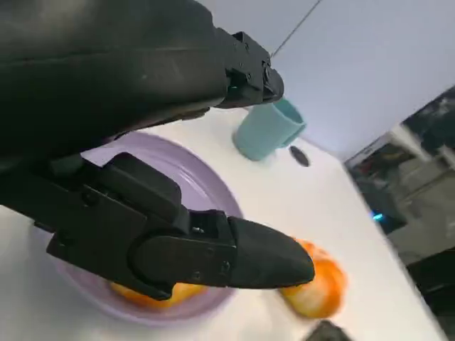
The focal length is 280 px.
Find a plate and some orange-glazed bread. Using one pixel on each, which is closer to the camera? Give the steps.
Plate: at (204, 191), depth: about 34.3 cm
Orange-glazed bread: at (316, 298), depth: about 29.6 cm
Comparison: 29.6 < 34.3
Answer: orange-glazed bread
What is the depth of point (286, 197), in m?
0.47
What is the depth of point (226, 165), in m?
0.42
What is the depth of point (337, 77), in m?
0.53
